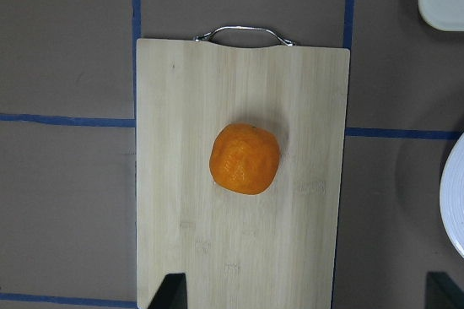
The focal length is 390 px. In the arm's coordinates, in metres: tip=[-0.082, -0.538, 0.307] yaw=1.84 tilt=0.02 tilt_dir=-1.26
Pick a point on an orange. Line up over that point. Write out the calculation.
Orange: at (245, 159)
Going straight down, the gripper lands at: (291, 162)
Offset right in the picture ≈ -0.047 m
Offset up in the picture ≈ 0.016 m
Picture right, in the arm's axes = (cos(yaw), sin(yaw)) = (cos(1.84), sin(1.84)) = (-0.266, 0.964)
Picture up, in the arm's axes = (-sin(yaw), cos(yaw)) = (-0.964, -0.266)
Move = offset right × picture right + offset up × picture up = -0.047 × (-0.266, 0.964) + 0.016 × (-0.964, -0.266) = (-0.003, -0.050) m
Goal = tip + move = (-0.082, -0.538) + (-0.003, -0.050) = (-0.085, -0.588) m
Distance to move = √((-0.003)² + (-0.050)²) = 0.050 m
Already lined up (within 0.02 m)? 0.050 ≥ 0.02, so no
